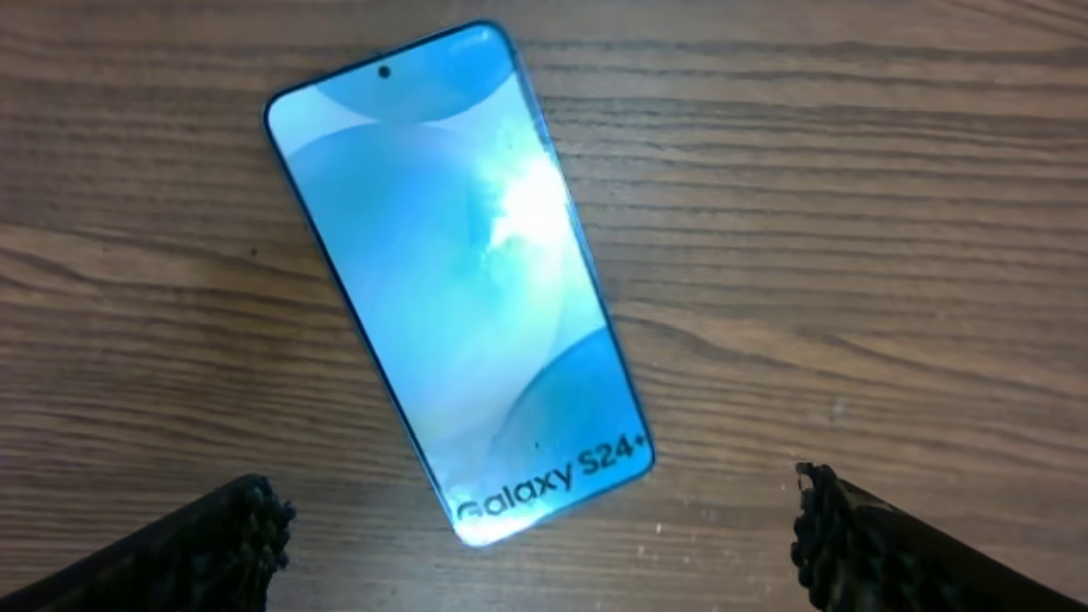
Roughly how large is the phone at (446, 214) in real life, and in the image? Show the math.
Physical size ≈ 15.4 cm
Endpoints: (376, 58), (577, 503)
Apparent size = √((577 - 376)² + (503 - 58)²) = 488 px
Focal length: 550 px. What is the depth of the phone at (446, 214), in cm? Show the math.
Distance from the camera = focal length × physical size / apparent size = 550 × 15.4 / 488 = 17.4 cm
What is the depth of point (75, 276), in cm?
16.0
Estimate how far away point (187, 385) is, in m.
0.171
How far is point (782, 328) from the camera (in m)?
0.204
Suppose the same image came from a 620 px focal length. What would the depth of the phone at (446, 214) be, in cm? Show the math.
Distance from the camera = focal length × physical size / apparent size = 620 × 15.4 / 488 = 19.6 cm
